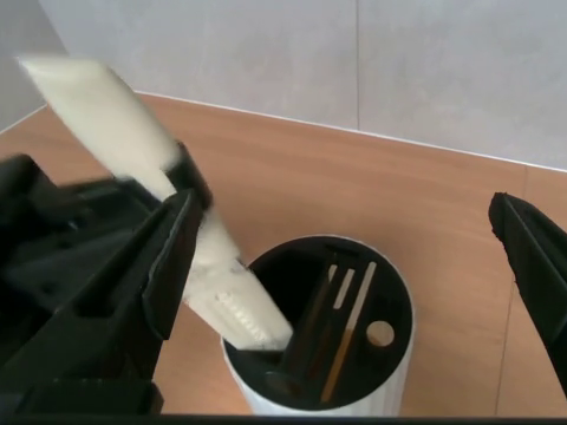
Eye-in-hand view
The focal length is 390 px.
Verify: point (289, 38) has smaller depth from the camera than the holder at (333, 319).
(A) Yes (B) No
(B)
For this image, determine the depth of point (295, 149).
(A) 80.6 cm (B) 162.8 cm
(A)
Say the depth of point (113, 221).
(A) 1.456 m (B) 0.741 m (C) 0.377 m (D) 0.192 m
(D)
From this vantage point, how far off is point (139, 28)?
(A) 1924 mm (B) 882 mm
(B)
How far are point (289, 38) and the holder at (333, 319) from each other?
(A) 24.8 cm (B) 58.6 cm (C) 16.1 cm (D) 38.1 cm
(B)
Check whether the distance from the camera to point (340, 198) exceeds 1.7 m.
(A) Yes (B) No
(B)
